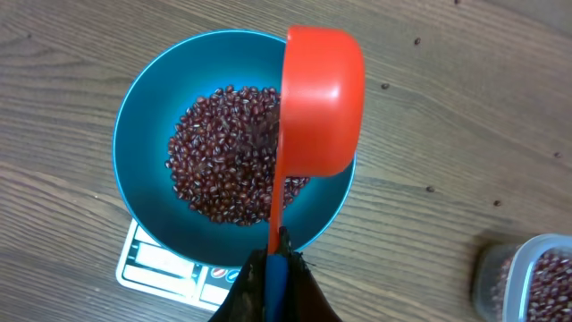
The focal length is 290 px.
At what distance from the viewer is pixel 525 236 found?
0.330 meters

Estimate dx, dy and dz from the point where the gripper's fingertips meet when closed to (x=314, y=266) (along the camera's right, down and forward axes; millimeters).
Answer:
(32, 75, 203)

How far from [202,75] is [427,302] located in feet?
1.055

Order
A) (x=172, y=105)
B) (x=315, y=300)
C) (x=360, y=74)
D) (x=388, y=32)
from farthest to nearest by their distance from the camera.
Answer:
(x=388, y=32)
(x=172, y=105)
(x=360, y=74)
(x=315, y=300)

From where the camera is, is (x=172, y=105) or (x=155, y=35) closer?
(x=172, y=105)

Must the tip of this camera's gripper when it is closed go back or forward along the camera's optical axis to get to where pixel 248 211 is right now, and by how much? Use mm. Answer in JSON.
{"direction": "forward", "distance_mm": 156}

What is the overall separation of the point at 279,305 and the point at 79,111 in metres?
0.309

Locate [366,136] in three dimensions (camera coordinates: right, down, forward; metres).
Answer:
(0.092, -0.026, 0.321)

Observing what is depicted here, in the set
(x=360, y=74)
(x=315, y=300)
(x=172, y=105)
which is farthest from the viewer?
(x=172, y=105)

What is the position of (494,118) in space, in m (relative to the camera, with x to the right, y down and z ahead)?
(0.252, -0.049, 0.343)

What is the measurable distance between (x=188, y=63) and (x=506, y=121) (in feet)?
1.190

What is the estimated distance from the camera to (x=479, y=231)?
0.324m

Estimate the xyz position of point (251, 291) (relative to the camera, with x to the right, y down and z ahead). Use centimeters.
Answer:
(-0.7, 2.9, 6.5)

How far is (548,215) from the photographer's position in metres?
0.337

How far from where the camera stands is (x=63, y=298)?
0.268m

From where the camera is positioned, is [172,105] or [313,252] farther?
[313,252]

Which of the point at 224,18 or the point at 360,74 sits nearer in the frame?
the point at 360,74

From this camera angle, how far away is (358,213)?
310 mm

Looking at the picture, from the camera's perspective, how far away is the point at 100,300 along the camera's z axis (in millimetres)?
271

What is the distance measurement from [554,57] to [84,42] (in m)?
0.551

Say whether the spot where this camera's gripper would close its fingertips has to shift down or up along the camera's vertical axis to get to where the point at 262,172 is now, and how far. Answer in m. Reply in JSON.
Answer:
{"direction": "up", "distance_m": 0.024}

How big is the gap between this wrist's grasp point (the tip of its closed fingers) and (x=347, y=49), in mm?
78

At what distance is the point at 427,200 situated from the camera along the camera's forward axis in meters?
0.321

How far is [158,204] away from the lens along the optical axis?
22.1cm

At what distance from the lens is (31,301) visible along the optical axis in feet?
0.868

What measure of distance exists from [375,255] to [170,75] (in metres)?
0.262

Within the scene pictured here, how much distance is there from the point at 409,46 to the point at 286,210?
0.807 ft
